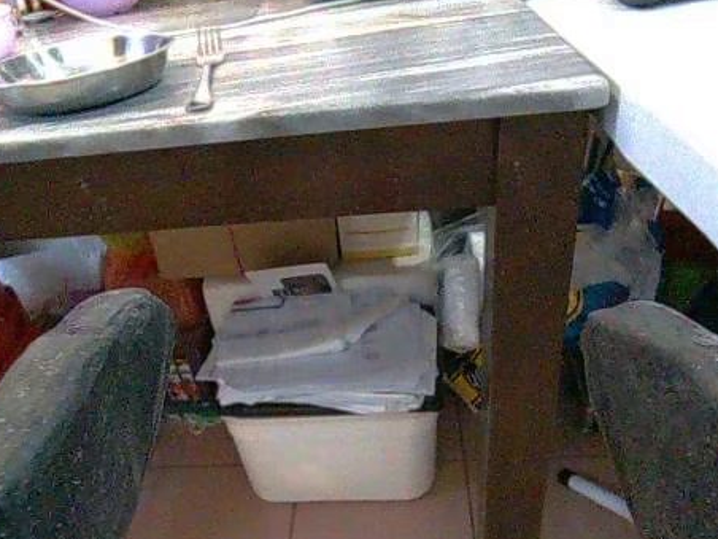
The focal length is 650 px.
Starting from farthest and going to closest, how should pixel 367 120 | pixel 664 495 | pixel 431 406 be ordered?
pixel 431 406
pixel 367 120
pixel 664 495

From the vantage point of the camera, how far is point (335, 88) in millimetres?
465

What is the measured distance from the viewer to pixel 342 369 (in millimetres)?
915

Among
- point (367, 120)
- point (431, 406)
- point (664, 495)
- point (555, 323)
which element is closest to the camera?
point (664, 495)

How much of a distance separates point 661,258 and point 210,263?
672 millimetres

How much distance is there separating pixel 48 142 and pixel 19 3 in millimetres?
613

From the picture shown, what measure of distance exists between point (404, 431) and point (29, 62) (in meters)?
0.651

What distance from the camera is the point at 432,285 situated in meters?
1.038

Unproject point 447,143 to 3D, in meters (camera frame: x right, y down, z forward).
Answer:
(0.063, -0.090, 0.473)

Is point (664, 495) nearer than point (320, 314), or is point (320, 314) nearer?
point (664, 495)

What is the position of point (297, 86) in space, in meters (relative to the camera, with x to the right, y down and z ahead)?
(-0.045, -0.134, 0.480)

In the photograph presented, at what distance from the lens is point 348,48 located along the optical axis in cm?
56.7

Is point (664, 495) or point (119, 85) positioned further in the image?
point (119, 85)

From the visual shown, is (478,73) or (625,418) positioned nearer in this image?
(625,418)

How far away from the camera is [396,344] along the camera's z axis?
94.4cm

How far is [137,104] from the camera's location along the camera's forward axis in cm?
49.2

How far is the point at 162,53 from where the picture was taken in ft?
1.689

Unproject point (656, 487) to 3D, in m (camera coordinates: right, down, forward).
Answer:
(0.038, 0.028, 0.083)

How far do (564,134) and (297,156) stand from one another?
0.190 meters

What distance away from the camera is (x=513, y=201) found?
0.491 meters

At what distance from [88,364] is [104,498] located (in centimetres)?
1.6

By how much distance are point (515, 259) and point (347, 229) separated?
0.578 m

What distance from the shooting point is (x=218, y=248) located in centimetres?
105.5
